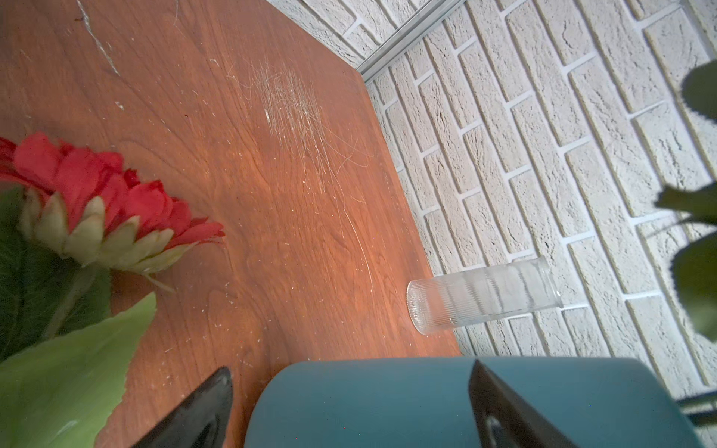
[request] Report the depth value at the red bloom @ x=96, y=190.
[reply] That's 106 mm.
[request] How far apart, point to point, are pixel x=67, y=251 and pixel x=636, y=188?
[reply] 665 mm or so.
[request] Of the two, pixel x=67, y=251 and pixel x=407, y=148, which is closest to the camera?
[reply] The closer one is pixel x=67, y=251.
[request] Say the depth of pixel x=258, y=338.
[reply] 205 mm from the camera.
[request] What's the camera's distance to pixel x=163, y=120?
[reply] About 202 mm.
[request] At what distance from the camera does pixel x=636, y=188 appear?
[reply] About 410 mm.
